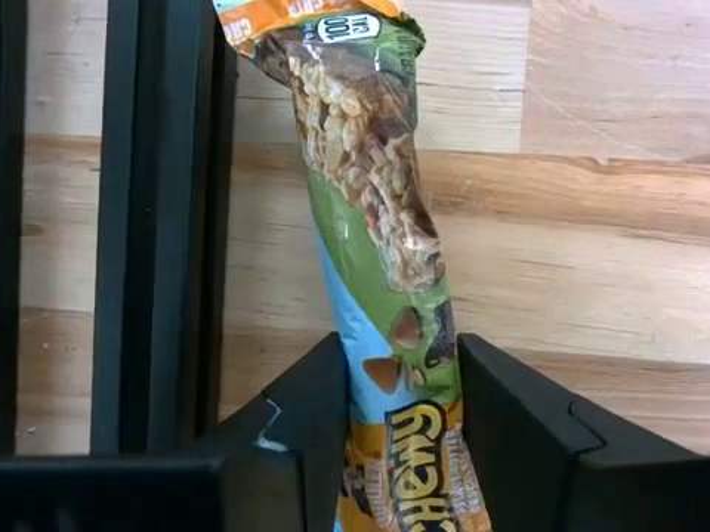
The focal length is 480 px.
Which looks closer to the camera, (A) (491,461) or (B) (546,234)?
(A) (491,461)

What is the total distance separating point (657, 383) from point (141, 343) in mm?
115

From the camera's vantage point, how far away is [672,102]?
0.10 meters

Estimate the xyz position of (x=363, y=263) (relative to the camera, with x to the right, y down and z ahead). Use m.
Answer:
(0.001, 0.000, 0.087)

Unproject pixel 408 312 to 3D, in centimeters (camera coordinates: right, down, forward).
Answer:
(1.0, 0.8, 8.7)

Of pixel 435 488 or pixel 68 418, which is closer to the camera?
pixel 435 488

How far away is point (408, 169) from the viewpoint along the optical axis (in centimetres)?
8.6

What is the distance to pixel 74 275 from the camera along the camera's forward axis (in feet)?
0.40

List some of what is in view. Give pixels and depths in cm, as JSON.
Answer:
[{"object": "black frame rail", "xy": [156, 222], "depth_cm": 10.4}, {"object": "granola bar", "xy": [377, 222], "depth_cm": 8.6}]

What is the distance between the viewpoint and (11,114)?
4.43 inches

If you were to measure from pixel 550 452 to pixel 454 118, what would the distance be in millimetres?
74

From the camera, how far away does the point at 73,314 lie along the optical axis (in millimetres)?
122

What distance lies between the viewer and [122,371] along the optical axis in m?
0.11

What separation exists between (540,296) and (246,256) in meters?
0.07

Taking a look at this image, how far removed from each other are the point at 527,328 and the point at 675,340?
0.104ft

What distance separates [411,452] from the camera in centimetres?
8.9

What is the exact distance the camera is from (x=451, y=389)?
89 mm

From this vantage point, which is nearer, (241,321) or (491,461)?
(491,461)
